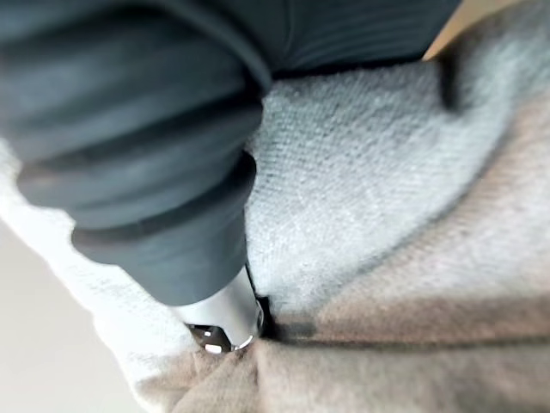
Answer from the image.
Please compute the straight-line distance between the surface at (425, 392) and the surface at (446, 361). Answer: 0.014 m
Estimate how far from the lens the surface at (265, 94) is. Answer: 0.066 m
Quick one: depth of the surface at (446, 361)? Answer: 0.089 m
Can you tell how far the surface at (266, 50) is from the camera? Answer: 0.061 m
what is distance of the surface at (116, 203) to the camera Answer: 0.055 m
